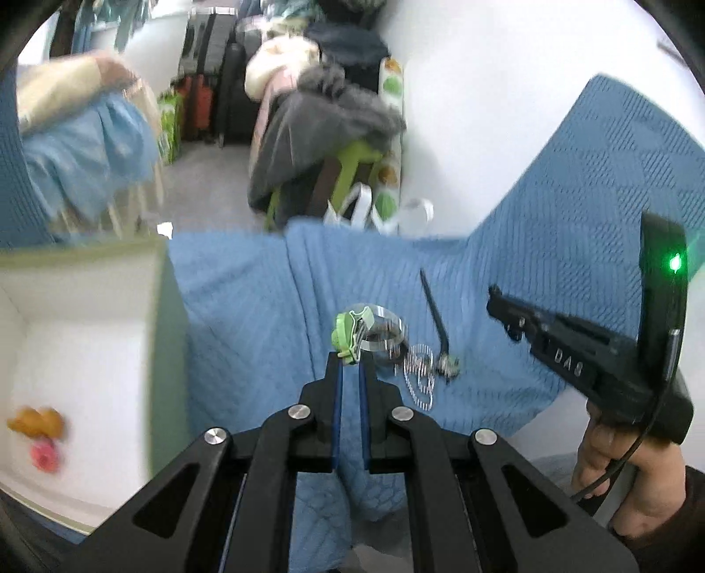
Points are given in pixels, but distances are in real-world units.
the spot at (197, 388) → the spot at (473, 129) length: 0.772 meters
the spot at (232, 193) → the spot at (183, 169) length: 0.355 meters
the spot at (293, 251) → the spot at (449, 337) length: 0.222 meters
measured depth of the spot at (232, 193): 1.027 meters
